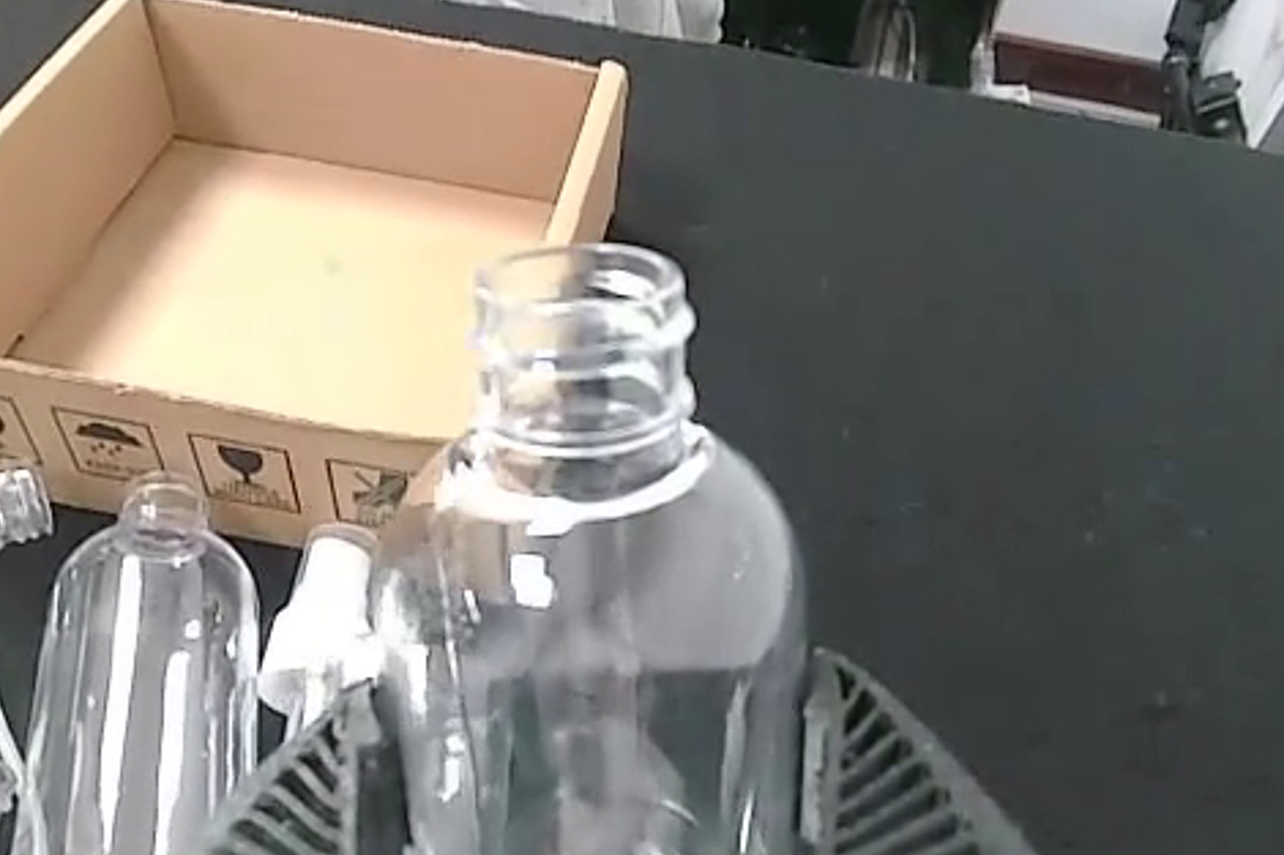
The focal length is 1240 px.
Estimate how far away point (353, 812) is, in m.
0.11
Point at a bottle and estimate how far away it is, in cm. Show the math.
Position in the image: (585, 599)
Edges: (378, 702), (799, 702)
Size in the image = 799 - 378 = 421 px
Real size ≈ 4.0 cm
Distance from the camera = focal length · real size / size in the image = 1240 · 4.0 / 421 = 11.8 cm
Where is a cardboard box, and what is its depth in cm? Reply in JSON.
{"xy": [198, 258], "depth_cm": 36.3}
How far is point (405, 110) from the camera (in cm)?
37.6
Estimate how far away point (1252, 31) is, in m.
1.31
